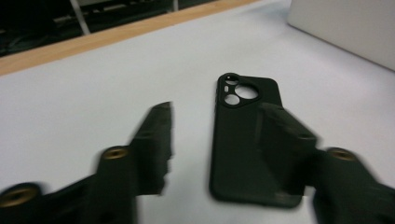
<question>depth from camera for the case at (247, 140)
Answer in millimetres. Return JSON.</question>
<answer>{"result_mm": 199}</answer>
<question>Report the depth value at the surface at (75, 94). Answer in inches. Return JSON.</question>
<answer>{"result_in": 9.9}</answer>
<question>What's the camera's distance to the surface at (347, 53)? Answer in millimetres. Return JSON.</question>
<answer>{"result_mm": 327}</answer>
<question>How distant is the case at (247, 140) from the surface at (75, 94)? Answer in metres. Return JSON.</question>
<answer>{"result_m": 0.215}</answer>
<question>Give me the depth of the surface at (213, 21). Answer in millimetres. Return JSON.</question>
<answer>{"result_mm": 397}</answer>
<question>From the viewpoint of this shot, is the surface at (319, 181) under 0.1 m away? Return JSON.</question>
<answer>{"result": true}</answer>
